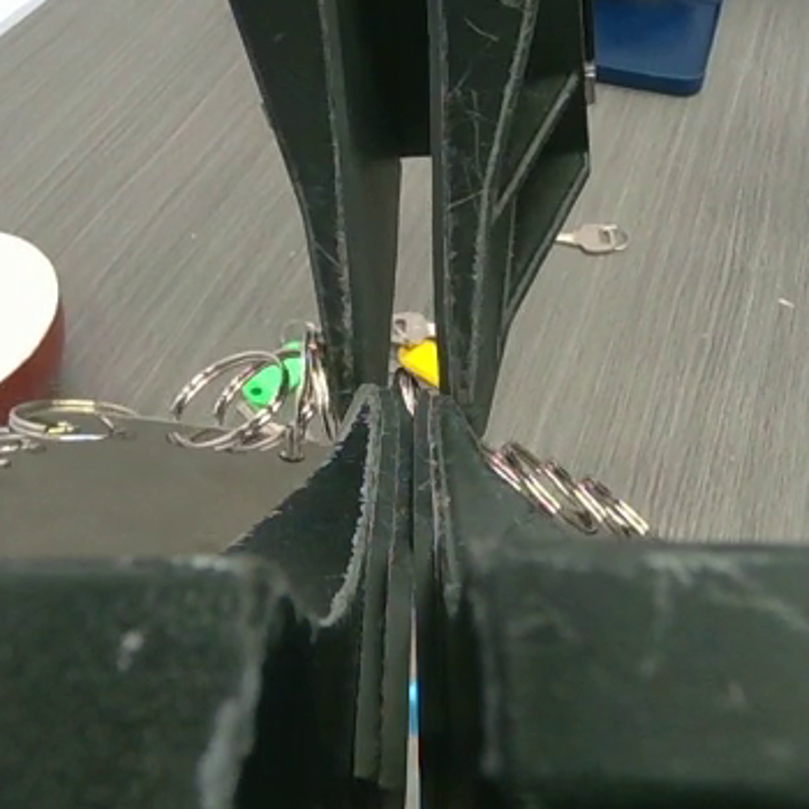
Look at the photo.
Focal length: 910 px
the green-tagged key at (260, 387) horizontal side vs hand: Left.
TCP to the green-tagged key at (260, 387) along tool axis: 18.0 cm.
